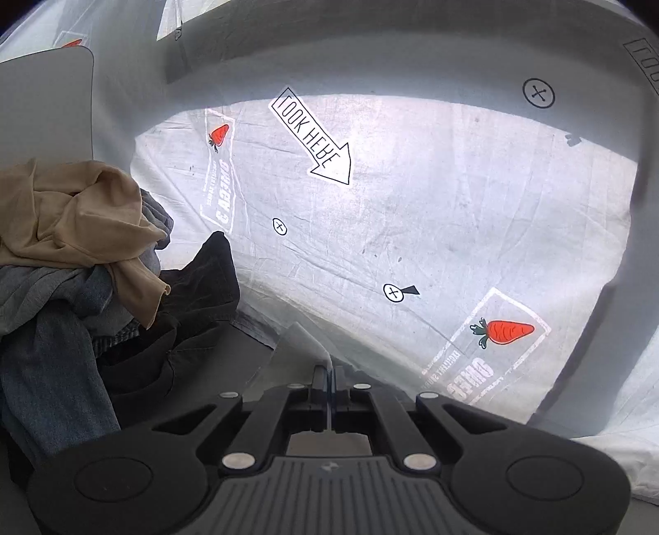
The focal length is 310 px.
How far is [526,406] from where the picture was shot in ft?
0.948

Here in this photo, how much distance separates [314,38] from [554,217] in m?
0.316

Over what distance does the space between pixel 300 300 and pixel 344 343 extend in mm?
101

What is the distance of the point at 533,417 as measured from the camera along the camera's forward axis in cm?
28.4

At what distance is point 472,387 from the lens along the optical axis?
34.3cm

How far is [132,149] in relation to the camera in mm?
475

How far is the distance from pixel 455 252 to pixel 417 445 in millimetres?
263

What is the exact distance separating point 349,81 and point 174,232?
0.468 m

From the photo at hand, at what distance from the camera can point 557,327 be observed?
24.5cm

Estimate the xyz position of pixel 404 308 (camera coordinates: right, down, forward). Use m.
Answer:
(0.095, 0.010, 0.372)

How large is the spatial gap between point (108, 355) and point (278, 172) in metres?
0.340

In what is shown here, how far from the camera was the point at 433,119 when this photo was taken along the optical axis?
24.1 cm

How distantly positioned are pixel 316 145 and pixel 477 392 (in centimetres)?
36.0

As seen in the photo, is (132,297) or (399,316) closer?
(132,297)

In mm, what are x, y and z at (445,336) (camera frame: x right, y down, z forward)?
(141, 44, 347)

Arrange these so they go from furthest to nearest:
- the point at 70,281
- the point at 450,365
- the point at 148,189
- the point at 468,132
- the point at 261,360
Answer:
the point at 148,189 > the point at 261,360 > the point at 450,365 > the point at 70,281 > the point at 468,132

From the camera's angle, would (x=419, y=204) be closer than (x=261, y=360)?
Yes

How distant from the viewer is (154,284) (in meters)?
0.317

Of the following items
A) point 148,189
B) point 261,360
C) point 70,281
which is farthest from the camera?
point 148,189

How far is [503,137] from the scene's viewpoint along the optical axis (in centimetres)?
21.0

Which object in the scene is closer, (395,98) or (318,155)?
(395,98)

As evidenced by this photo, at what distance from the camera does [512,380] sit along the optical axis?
0.971 ft

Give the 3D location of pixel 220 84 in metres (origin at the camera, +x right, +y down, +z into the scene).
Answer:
(-0.161, -0.326, 0.359)
